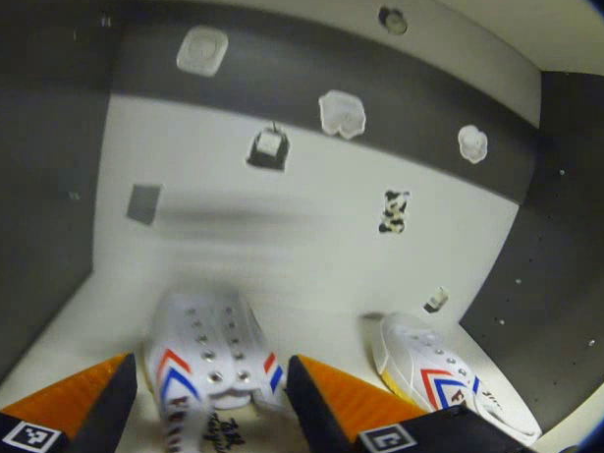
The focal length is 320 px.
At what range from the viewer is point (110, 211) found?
0.864ft

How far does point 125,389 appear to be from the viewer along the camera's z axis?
10.9cm

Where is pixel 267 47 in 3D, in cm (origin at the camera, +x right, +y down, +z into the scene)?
(-1.9, -18.4, 24.3)

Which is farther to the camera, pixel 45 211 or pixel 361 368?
pixel 361 368

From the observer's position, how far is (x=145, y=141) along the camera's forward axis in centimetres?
24.8

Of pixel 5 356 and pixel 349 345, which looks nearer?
pixel 5 356

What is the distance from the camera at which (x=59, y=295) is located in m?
0.19

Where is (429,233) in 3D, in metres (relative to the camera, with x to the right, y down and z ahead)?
(0.160, 0.009, 0.366)

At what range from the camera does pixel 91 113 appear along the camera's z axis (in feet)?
0.59

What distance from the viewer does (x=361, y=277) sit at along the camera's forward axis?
0.37 m

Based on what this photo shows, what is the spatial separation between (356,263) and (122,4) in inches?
14.54

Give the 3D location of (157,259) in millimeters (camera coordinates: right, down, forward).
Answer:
(-150, 41, 301)

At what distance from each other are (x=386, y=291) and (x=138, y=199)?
0.32 m

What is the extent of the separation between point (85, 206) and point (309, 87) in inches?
9.38

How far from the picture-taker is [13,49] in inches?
2.65

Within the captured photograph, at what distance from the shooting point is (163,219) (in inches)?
11.19

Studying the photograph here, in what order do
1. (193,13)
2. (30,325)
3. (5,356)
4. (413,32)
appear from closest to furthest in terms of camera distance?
(5,356) < (30,325) < (193,13) < (413,32)

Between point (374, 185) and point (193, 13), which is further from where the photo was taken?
point (374, 185)

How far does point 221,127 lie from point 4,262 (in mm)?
216

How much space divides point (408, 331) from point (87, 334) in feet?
0.96

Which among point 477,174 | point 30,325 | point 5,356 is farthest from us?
point 477,174

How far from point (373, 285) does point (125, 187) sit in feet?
1.02

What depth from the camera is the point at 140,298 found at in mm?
271
